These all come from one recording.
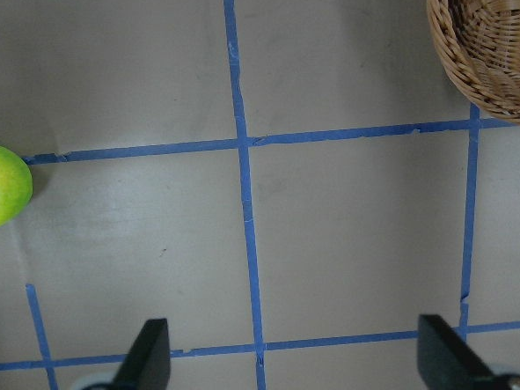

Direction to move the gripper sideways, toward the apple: left.
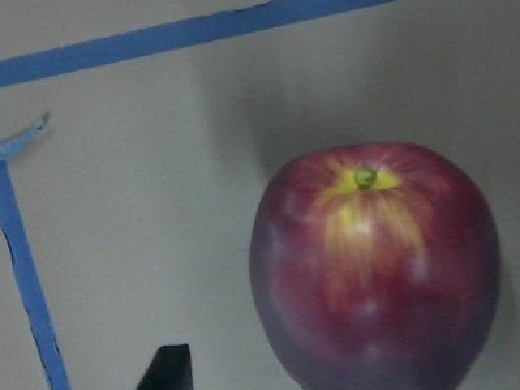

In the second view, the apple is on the right.
